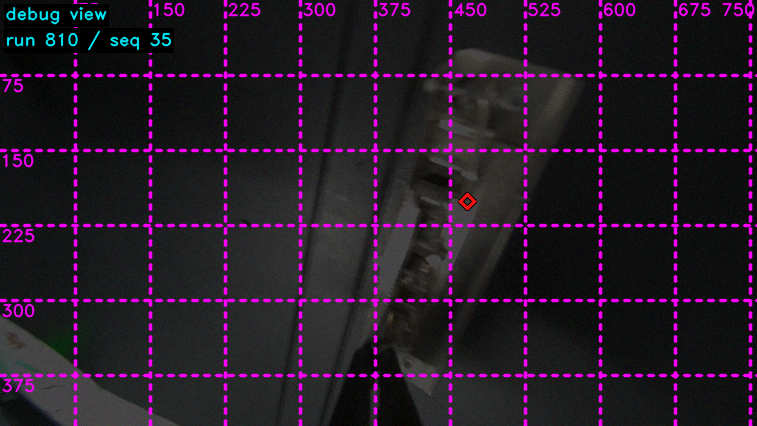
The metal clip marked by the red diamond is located 59 mm from the end effector's fingertips.
